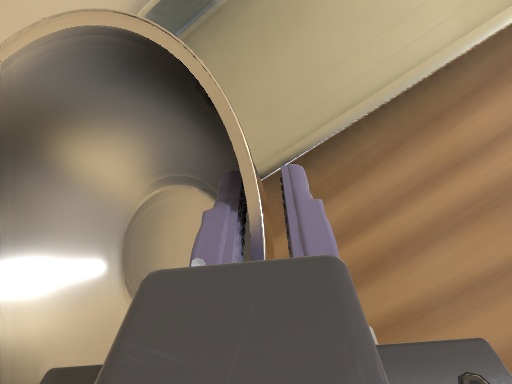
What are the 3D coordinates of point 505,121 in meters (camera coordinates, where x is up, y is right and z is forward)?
(0.056, 0.198, 0.268)

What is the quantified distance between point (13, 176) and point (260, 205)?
9.24 inches

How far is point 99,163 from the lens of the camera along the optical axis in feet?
0.914

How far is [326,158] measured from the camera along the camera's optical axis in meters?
0.325

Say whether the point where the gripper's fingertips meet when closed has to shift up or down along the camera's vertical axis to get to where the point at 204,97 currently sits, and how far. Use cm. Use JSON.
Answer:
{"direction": "up", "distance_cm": 4.6}

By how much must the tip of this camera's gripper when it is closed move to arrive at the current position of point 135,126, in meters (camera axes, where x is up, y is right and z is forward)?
(0.046, -0.096, 0.090)

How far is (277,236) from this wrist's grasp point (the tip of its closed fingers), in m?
0.174

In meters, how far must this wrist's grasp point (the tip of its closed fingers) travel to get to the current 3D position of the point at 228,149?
0.058

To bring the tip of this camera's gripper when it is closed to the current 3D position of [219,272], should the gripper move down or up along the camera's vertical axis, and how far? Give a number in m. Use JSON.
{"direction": "down", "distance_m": 0.016}

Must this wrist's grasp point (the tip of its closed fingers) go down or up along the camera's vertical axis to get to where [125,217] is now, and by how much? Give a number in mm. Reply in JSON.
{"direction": "down", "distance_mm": 27}

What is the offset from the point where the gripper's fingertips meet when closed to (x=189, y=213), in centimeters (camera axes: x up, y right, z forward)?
(-2.2, -5.8, 10.6)

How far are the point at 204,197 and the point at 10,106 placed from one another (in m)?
0.146

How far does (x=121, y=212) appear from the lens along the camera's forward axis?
29.6 cm

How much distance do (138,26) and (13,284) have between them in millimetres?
224

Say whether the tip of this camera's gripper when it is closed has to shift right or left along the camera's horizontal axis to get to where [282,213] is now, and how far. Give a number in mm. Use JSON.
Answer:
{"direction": "right", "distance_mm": 23}

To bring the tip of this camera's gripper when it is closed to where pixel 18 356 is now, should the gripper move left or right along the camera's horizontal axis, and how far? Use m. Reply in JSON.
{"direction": "left", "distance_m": 0.173}

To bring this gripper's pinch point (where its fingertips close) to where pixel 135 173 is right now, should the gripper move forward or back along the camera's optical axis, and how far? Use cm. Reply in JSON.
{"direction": "forward", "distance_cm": 11.5}

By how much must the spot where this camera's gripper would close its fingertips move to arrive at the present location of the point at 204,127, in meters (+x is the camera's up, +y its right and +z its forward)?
(0.038, -0.038, 0.057)

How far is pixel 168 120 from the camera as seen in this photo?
0.800 feet

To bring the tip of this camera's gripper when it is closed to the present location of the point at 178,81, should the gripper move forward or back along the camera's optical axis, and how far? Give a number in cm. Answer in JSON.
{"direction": "forward", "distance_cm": 2.4}
